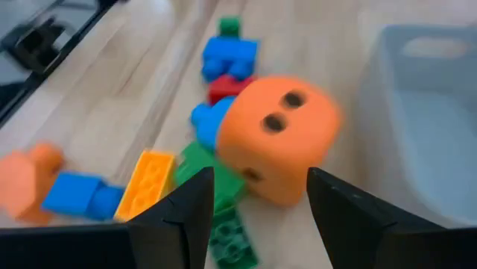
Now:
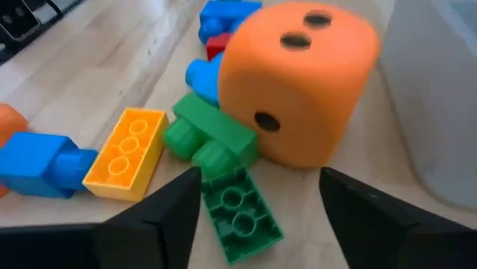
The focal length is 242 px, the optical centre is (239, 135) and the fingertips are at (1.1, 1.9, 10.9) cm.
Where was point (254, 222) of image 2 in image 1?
[239, 251]
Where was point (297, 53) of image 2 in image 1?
[273, 135]
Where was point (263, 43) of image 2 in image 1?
[249, 126]
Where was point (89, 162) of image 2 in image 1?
[119, 198]
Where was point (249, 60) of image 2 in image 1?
[239, 140]
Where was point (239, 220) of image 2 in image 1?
[229, 249]
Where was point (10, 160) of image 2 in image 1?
[60, 197]
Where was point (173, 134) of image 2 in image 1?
[180, 177]
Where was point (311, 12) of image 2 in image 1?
[290, 89]
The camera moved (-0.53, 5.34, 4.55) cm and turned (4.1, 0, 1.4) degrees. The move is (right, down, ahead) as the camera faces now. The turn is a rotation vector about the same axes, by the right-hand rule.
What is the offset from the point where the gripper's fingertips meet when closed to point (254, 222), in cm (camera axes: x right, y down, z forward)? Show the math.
Match in image 1: (239, 251)
Lens distortion: small
Without the rotation = (239, 251) rotated by (-4.1, 0, -1.4) degrees = (242, 273)
Parallax in y = 273 − 222 = 51 px
Pixels from centre = 273 − 135 = 138 px
Depth = (focal length × move down − pixels from centre × move ahead) ÷ parallax = (242 × 5.34 − 138 × 4.55) ÷ 51 = (1292.28 − 627.9) ÷ 51 = 664.38 ÷ 51 = 13.0 cm
Right of the camera = (x − centre x) × depth ÷ focal length = (254 − 239) × 13.0 ÷ 242 = 0.8 cm
Down from the camera = (y − centre y) × depth ÷ focal length = (222 − 135) × 13.0 ÷ 242 = 4.7 cm
From the fingertips = (right, down, depth) − fingertips = (0.8, 4.7, 13.0) − (1.1, 1.9, 10.9) = (-0.3, 2.8, 2.1) cm
Between the fingers? no
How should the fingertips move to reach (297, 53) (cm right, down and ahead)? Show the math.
Match in image 1: (273, 135)
Lens distortion: small
Without the rotation = (273, 135) rotated by (-4.1, 0, -1.4) degrees = (273, 152)
Parallax in y = 152 − 53 = 99 px
Pixels from centre = 152 − 135 = 17 px
Depth = (focal length × move down − pixels from centre × move ahead) ÷ parallax = (242 × 5.34 − 17 × 4.55) ÷ 99 = (1292.28 − 77.35) ÷ 99 = 1214.93 ÷ 99 = 12.3 cm
Right of the camera = (x − centre x) × depth ÷ focal length = (297 − 239) × 12.3 ÷ 242 = 2.9 cm
Down from the camera = (y − centre y) × depth ÷ focal length = (53 − 135) × 12.3 ÷ 242 = -4.2 cm
From the fingertips = (right, down, depth) − fingertips = (2.9, -4.2, 12.3) − (1.1, 1.9, 10.9) = (1.8, -6.1, 1.4) cm
Between the fingers? no
